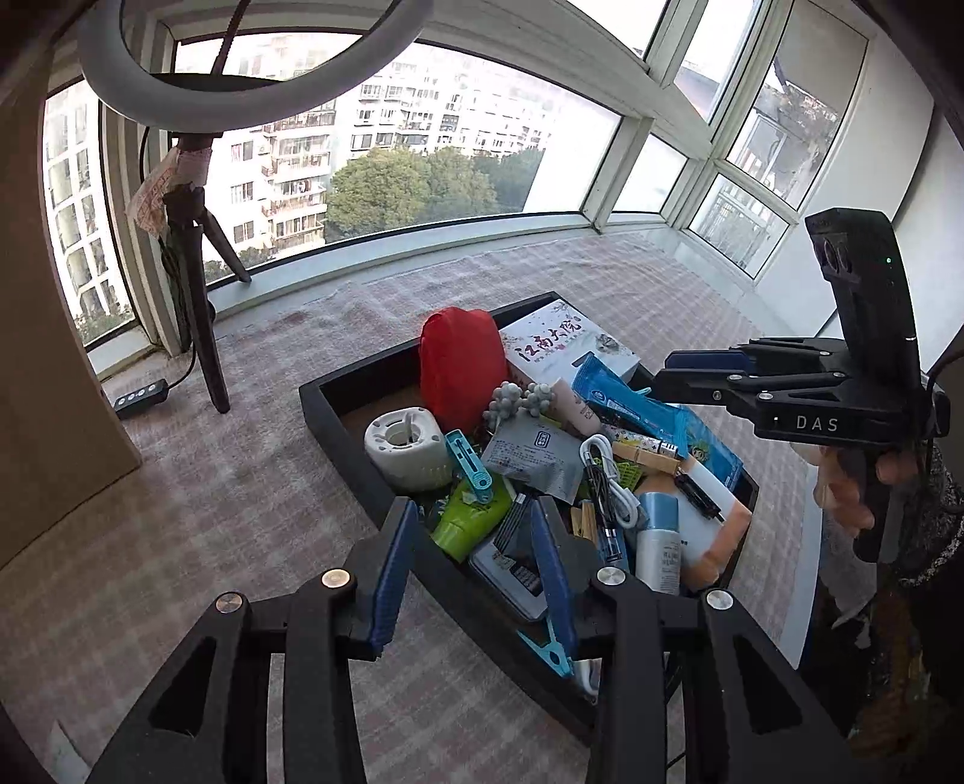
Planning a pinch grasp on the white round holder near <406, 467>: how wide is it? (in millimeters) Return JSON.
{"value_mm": 49}

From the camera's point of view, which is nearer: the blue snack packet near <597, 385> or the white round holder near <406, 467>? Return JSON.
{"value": "white round holder"}

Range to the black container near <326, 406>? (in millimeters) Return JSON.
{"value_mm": 251}

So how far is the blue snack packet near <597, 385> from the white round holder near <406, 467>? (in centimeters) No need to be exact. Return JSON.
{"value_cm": 18}

